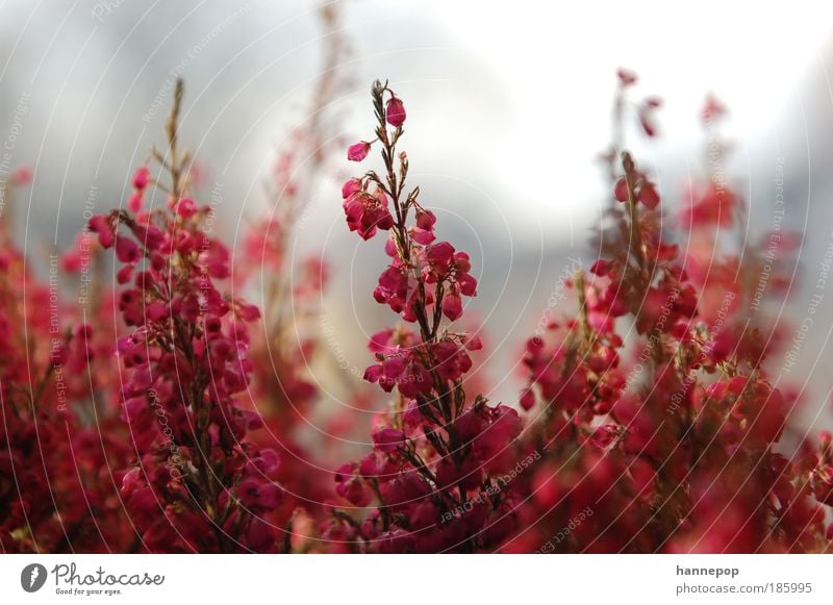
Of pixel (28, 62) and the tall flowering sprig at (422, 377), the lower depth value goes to the tall flowering sprig at (422, 377).
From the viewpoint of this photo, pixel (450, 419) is 24cm away.
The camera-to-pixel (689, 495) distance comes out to 26cm.
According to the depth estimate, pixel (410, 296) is 24cm from the camera.
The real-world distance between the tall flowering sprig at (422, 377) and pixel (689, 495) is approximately 7cm.
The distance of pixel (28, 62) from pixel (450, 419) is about 15cm.
